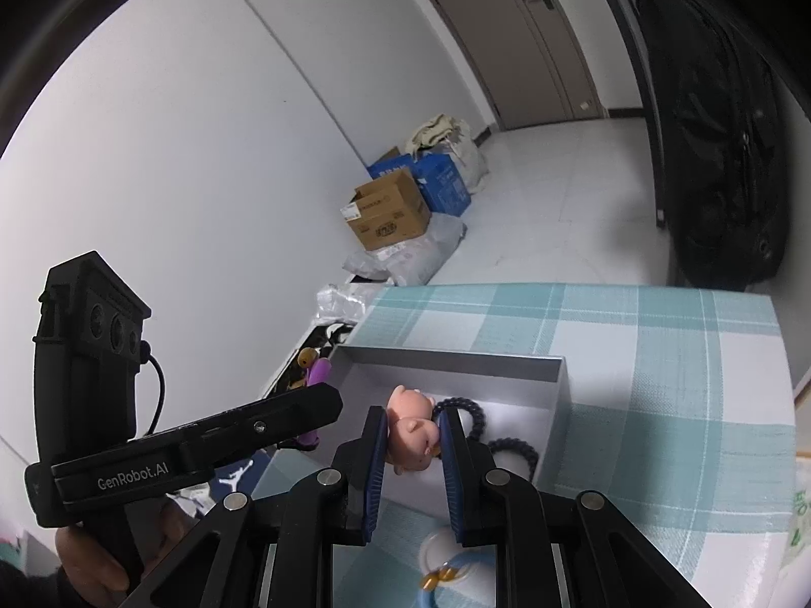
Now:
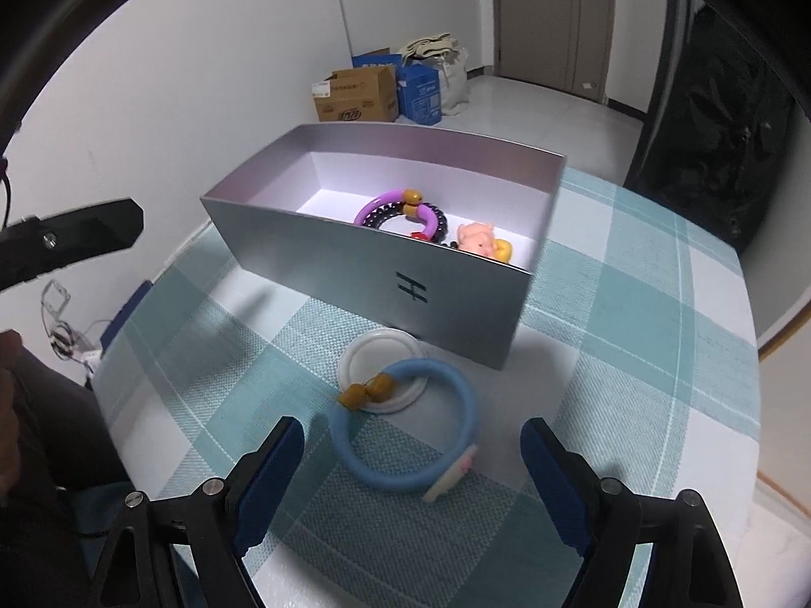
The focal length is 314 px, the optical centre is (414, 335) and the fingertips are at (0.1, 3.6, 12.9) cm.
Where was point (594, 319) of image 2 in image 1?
[617, 481]
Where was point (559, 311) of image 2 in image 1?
[585, 482]
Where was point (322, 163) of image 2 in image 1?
[371, 371]
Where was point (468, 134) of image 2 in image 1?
[480, 355]
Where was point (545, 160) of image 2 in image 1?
[550, 365]
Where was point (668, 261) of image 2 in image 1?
[696, 373]
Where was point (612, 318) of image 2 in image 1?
[634, 473]
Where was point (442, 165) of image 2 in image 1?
[469, 375]
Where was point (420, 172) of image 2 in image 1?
[454, 379]
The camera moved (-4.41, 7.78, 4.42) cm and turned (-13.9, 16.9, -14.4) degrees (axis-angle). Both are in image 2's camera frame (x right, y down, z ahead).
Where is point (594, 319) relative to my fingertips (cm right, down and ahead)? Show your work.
Match in image 1: (617, 481)
Lens distortion: too large to triangulate
Estimated depth ≈ 14.8 cm
Right of the camera ≈ 9.6 cm
Down from the camera ≈ -0.9 cm
From the fingertips = (right, down, depth) − fingertips = (9.6, -0.9, 14.8) − (0.1, 3.6, 12.9) = (9.5, -4.5, 1.9) cm
Between the fingers? no
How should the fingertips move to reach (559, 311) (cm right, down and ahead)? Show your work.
Match in image 1: (585, 482)
Lens distortion: too large to triangulate
Estimated depth ≈ 15.3 cm
Right of the camera ≈ 7.7 cm
Down from the camera ≈ -1.3 cm
From the fingertips = (right, down, depth) − fingertips = (7.7, -1.3, 15.3) − (0.1, 3.6, 12.9) = (7.6, -4.9, 2.4) cm
Between the fingers? no
